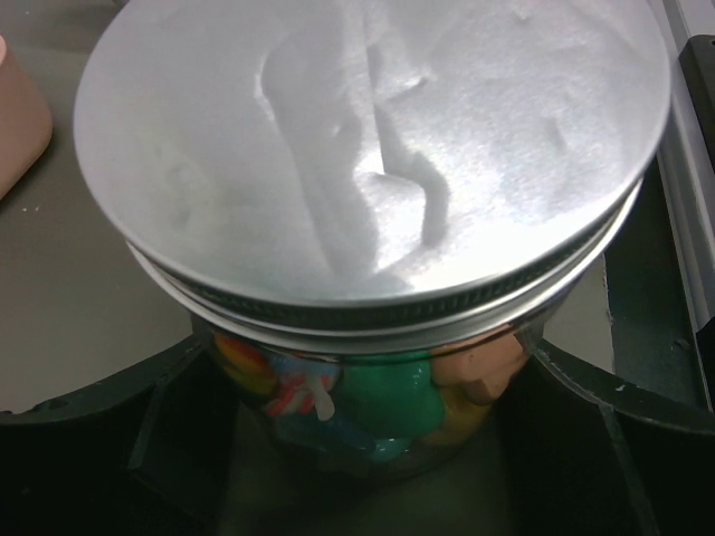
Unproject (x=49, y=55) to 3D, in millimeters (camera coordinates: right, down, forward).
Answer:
(-162, -110, 223)

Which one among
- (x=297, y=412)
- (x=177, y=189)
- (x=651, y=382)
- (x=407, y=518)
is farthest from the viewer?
(x=651, y=382)

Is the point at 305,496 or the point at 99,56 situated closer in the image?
the point at 99,56

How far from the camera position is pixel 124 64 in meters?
0.070

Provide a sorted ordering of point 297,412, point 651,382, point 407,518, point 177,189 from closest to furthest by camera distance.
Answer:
1. point 177,189
2. point 297,412
3. point 407,518
4. point 651,382

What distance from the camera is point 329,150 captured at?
2.47 inches

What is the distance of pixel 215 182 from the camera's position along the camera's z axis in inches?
2.37

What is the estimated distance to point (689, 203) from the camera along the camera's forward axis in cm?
18.0

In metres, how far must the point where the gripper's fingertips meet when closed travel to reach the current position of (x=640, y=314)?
0.097

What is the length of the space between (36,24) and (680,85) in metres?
0.339

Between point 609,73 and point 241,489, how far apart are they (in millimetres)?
95

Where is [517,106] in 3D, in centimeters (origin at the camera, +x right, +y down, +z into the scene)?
(2.3, -2.4, 6.4)

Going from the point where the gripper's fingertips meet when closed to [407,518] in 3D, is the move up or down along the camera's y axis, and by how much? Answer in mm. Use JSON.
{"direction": "down", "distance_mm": 48}

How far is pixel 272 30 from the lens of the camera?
0.242ft

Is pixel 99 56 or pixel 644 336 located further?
pixel 644 336

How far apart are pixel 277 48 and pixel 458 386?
2.60 inches

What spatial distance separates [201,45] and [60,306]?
0.116 m

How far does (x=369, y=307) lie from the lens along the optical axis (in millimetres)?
54

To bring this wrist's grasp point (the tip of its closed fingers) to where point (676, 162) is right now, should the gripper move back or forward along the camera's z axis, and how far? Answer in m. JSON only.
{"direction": "forward", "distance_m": 0.045}

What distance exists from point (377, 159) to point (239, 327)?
3.1 centimetres

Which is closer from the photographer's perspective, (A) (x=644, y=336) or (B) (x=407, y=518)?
(B) (x=407, y=518)

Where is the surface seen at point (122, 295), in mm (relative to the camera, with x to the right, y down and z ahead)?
(-82, 9, 148)

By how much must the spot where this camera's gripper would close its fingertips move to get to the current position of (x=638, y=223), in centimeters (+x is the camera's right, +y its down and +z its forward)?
(11.0, -3.7, 2.5)

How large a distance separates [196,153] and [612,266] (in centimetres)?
15.4

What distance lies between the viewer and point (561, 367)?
0.290ft

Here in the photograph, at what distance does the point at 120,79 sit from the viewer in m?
0.068

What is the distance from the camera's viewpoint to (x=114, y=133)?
63mm
